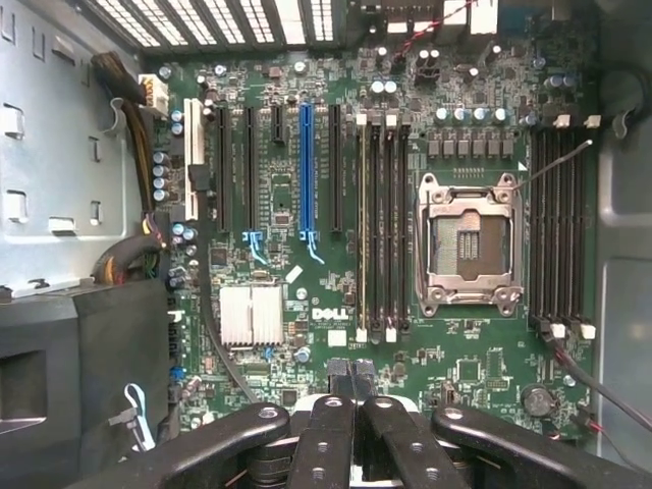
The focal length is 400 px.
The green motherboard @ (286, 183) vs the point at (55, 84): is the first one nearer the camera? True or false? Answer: false
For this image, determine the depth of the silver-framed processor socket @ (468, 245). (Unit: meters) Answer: around 0.291m
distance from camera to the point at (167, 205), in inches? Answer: around 11.9in
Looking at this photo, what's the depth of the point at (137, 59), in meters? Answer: around 0.292m
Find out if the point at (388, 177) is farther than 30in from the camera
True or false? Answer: false
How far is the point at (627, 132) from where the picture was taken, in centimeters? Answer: around 26.4cm
